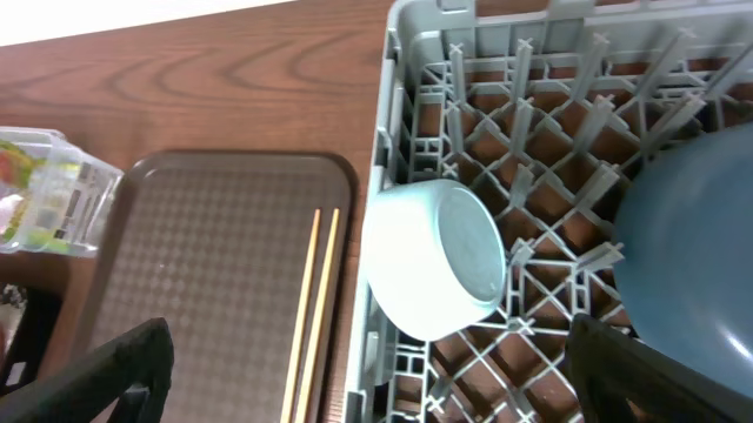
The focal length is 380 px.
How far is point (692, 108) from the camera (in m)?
0.26
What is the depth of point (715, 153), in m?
0.23
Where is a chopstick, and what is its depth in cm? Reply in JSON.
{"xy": [291, 381], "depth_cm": 35.4}
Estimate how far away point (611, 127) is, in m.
0.34
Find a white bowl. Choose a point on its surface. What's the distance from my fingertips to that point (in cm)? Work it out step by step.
Where the fingertips would meet: at (372, 349), depth ~ 9.5 cm
White bowl: at (432, 253), depth ~ 23.4 cm
Forward = object depth - fingertip depth = 23.4 - 9.5 = 13.9 cm
Right of the fingertips ~ 3.7 cm
Down from the fingertips ~ -0.8 cm
Straight-line distance = sqrt(forward**2 + right**2 + down**2) = sqrt(13.9**2 + 3.7**2 + (-0.8)**2) = 14.4 cm
